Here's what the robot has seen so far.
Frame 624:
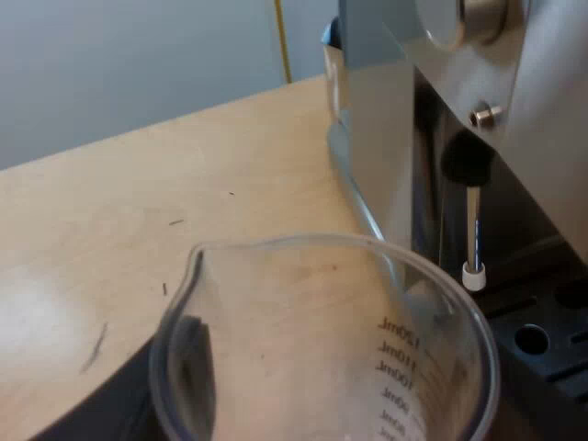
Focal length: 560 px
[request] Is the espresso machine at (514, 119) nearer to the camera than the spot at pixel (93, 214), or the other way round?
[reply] the espresso machine at (514, 119)
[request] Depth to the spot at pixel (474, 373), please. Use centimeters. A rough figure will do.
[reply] 9 cm
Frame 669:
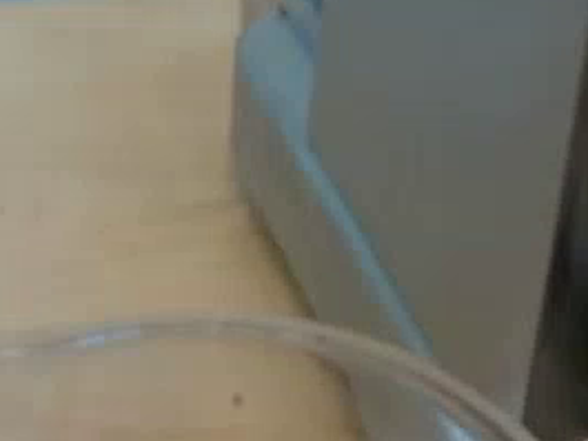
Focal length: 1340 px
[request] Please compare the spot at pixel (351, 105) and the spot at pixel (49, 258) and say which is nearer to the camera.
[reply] the spot at pixel (351, 105)
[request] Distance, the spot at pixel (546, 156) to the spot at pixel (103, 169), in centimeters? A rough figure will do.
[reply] 21 cm
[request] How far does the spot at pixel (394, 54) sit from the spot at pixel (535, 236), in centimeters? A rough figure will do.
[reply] 6 cm
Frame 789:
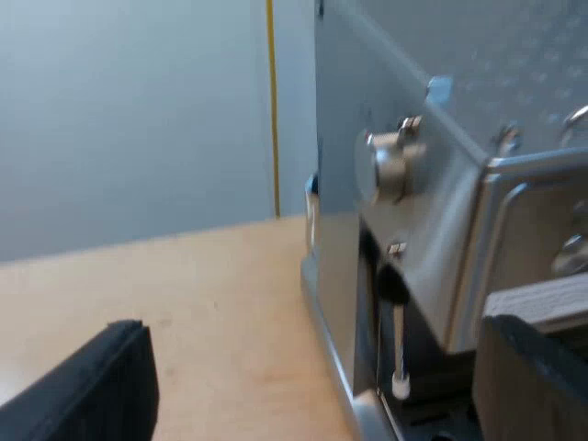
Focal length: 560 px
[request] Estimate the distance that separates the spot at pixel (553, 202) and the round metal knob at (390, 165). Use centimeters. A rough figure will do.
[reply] 8 cm
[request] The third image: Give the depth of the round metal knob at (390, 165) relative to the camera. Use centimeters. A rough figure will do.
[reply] 27 cm
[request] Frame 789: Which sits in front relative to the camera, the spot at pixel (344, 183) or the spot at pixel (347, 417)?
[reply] the spot at pixel (344, 183)
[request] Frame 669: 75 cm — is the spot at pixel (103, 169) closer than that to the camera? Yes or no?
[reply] yes
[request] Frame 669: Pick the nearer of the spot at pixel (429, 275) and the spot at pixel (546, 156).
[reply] the spot at pixel (546, 156)
